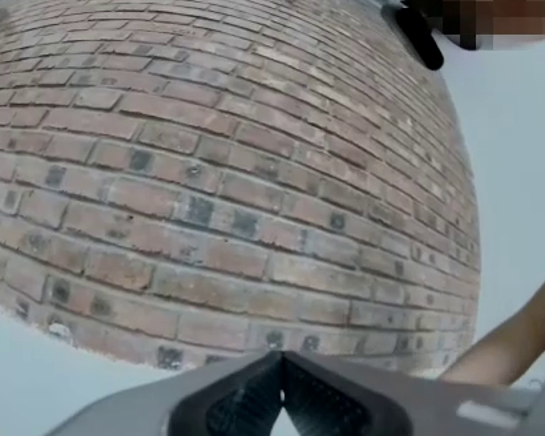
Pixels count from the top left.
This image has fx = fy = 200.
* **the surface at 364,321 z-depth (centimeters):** 35
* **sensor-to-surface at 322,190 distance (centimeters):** 39
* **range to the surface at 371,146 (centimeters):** 47
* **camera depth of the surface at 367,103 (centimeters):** 52
